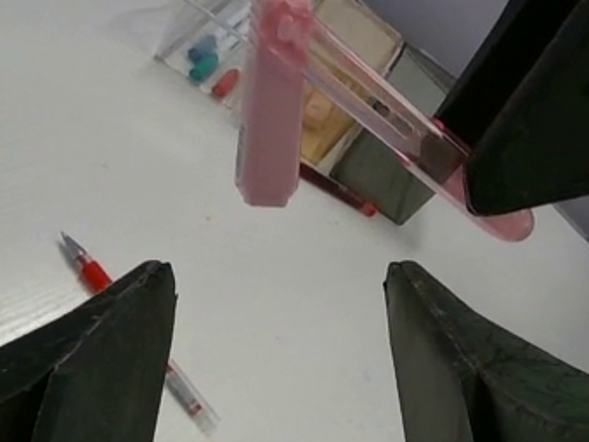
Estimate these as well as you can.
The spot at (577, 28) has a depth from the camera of 5.6 in.
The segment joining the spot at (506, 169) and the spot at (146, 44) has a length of 17.0 in.
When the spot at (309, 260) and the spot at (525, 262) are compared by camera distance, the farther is the spot at (525, 262).
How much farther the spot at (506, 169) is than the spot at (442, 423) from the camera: 2.3 in.
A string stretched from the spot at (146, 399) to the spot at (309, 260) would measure 13.9 in.
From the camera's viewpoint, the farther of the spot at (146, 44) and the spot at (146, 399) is the spot at (146, 44).
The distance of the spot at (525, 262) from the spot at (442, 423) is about 22.0 in.
